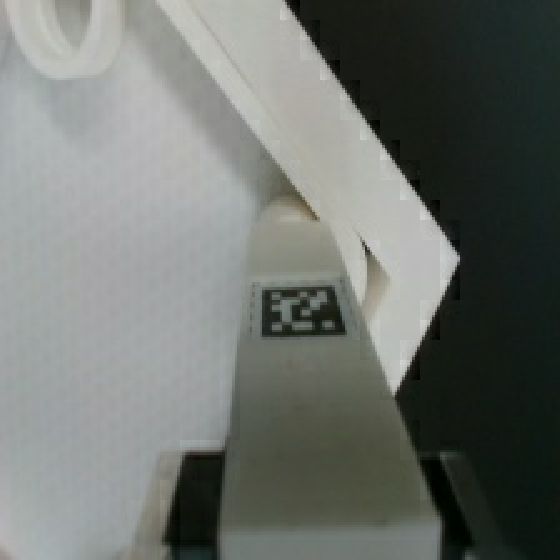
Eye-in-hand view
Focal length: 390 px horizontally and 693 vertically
What depth would a depth sensor at the camera report for point [136, 351]?
1. 7.1 in
2. 4.0 in
1
Along the viewing direction, how far away is point [396, 31]?
1. 4.4 in
2. 6.6 in
3. 3.0 in
4. 9.8 in
2
Camera-to-point [503, 198] range?
1. 7.2 in
2. 11.6 in
1
point [418, 256] vs point [453, 373], which is further away
1. point [453, 373]
2. point [418, 256]
1
depth of point [526, 23]
1. 45.4 in
2. 12.7 in
3. 6.7 in
4. 24.0 in
3
I'm wondering how far point [453, 373] is from point [503, 198].
1. 1.0 in
2. 0.2 in
3. 0.5 in
4. 2.0 in
4
